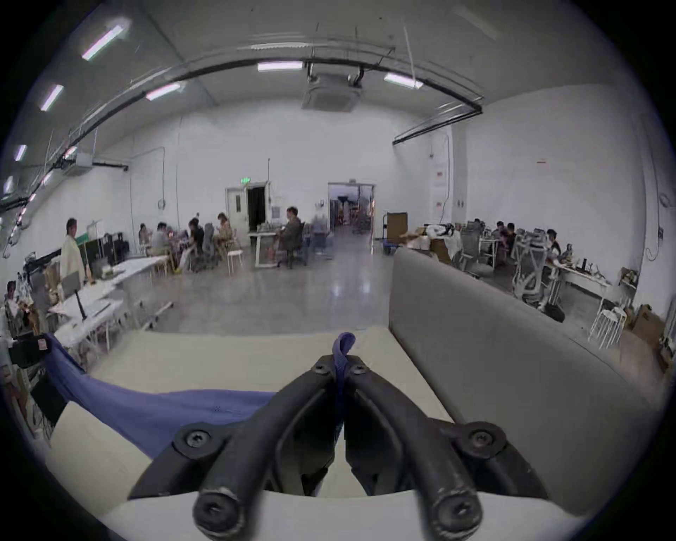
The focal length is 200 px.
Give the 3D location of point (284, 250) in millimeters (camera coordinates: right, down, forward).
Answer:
(-1117, -418, 4058)

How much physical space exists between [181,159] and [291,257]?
18.944ft

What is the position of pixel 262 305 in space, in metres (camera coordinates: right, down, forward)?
(-1.043, 0.477, 2.615)

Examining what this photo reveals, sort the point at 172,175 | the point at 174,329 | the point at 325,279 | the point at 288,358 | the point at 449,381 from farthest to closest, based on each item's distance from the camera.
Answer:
the point at 172,175, the point at 325,279, the point at 174,329, the point at 288,358, the point at 449,381

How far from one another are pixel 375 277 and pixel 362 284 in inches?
18.78

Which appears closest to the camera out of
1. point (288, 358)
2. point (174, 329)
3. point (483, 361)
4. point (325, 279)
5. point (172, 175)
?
point (483, 361)

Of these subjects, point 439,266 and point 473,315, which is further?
point 439,266

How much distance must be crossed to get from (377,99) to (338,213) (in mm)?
4543

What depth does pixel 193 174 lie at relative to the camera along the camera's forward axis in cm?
518.9

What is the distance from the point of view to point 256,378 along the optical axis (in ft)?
2.653

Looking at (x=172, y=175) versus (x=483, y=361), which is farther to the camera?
(x=172, y=175)

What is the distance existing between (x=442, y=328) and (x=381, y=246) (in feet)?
19.540

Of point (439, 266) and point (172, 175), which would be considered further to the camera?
point (172, 175)

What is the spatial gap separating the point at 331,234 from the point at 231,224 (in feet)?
11.353

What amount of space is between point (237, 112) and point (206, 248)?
197.23 inches

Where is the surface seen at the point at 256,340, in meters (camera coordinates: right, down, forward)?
(-0.485, 0.419, 1.088)

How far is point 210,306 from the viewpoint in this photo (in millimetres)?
2459

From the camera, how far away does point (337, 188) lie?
6.535 meters

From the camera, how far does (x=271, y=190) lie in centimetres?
603.9

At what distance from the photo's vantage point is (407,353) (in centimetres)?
96.9

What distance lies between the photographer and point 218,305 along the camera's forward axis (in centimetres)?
250.1

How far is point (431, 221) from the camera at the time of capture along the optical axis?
23.721ft

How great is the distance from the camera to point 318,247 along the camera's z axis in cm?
590.7
